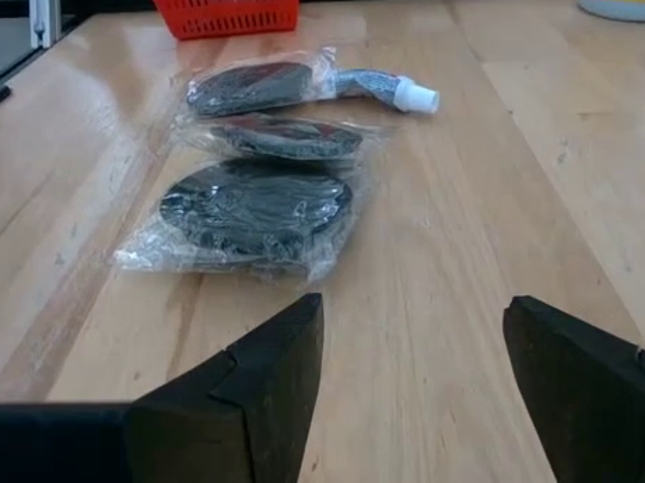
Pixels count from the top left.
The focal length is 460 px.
displacement to the white cap at (417,98), fingertip origin, gripper axes 0.024 m to the right; 0.032 m up; 0.238 m forward
